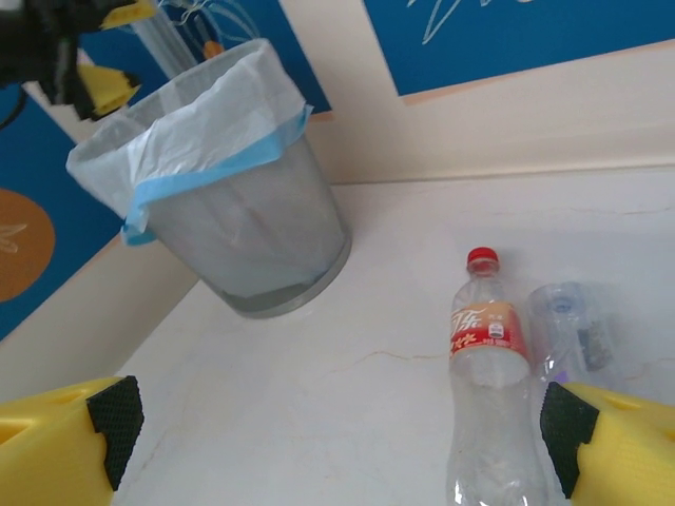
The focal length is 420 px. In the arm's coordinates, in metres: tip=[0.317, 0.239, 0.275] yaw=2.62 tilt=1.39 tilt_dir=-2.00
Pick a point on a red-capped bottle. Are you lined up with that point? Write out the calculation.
Red-capped bottle: at (487, 358)
Going straight down, the gripper lands: below the picture
Error right in the picture ≈ 0.027 m
Error up in the picture ≈ 0.147 m
Picture right, in the arm's axes = (cos(yaw), sin(yaw)) = (cos(2.62), sin(2.62)) = (-0.867, 0.498)
Picture up, in the arm's axes = (-sin(yaw), cos(yaw)) = (-0.498, -0.867)
Move = error right × picture right + error up × picture up = 0.027 × (-0.867, 0.498) + 0.147 × (-0.498, -0.867) = (-0.097, -0.114) m
New position = tip + move = (0.317, 0.239) + (-0.097, -0.114) = (0.220, 0.125) m
Distance to move = √((-0.097)² + (-0.114)²) = 0.150 m
Lined up (within 0.02 m)? 0.150 ≥ 0.02, so no
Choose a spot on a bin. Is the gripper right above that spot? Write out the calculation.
Bin: at (233, 200)
Going straight down, the gripper lands: below the picture
Error right in the picture ≈ -0.162 m
Error up in the picture ≈ 0.320 m
Picture right, in the arm's axes = (cos(yaw), sin(yaw)) = (cos(2.62), sin(2.62)) = (-0.867, 0.498)
Picture up, in the arm's axes = (-sin(yaw), cos(yaw)) = (-0.498, -0.867)
Move = error right × picture right + error up × picture up = -0.162 × (-0.867, 0.498) + 0.320 × (-0.498, -0.867) = (-0.019, -0.358) m
New position = tip + move = (0.317, 0.239) + (-0.019, -0.358) = (0.298, -0.119) m
Distance to move = √((-0.019)² + (-0.358)²) = 0.359 m
Lined up (within 0.02 m)? 0.359 ≥ 0.02, so no
